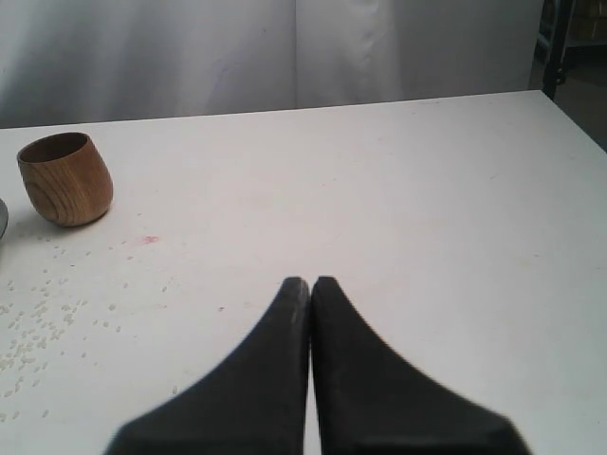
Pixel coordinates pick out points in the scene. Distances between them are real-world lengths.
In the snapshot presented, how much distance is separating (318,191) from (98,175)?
0.225 meters

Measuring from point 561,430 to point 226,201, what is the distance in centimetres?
35.5

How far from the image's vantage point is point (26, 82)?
2.947ft

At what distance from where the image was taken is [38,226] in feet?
1.604

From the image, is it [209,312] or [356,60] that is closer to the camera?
[209,312]

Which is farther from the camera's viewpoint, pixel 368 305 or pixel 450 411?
pixel 368 305

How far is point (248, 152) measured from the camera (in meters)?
0.597

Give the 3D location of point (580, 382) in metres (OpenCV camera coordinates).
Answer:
(0.174, 0.110, 0.295)

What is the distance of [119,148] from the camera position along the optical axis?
2.078 ft

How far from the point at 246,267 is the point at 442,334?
171mm

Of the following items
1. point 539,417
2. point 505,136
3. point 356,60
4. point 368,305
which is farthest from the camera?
point 356,60

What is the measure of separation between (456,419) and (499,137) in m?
0.573

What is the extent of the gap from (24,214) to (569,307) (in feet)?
1.730

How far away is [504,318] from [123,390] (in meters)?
0.271

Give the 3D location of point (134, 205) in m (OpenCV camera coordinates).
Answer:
(-0.184, -0.003, 0.511)

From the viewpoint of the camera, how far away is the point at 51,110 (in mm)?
929

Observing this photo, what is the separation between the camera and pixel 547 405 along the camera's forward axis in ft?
0.934

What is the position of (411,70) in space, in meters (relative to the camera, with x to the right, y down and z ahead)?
(0.197, -0.249, 0.854)

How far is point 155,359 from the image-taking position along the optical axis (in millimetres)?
335

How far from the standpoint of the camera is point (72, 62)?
886 mm

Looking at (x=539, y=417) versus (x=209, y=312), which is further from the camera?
(x=209, y=312)

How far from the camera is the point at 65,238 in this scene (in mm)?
468

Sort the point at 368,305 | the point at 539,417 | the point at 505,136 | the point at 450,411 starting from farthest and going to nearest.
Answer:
the point at 505,136 > the point at 368,305 > the point at 539,417 > the point at 450,411
